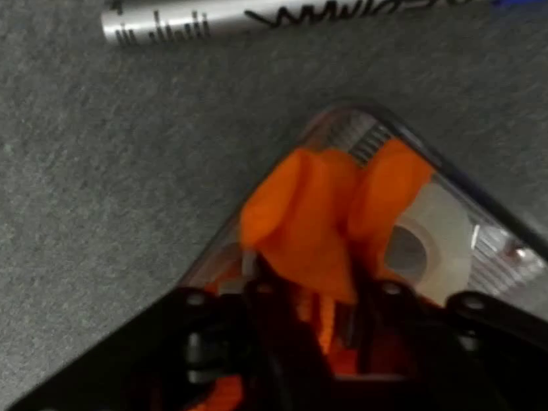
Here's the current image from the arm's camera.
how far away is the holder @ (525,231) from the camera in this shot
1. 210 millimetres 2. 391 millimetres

1. 210 millimetres

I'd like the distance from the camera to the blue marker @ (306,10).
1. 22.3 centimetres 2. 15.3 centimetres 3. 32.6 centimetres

2. 15.3 centimetres

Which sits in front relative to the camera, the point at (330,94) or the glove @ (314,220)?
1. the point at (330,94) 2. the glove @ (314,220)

2. the glove @ (314,220)

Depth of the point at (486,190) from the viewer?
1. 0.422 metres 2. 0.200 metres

2. 0.200 metres

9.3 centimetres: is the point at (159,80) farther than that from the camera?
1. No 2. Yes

2. Yes

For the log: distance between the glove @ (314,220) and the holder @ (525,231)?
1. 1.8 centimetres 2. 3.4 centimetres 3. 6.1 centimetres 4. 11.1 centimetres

4. 11.1 centimetres

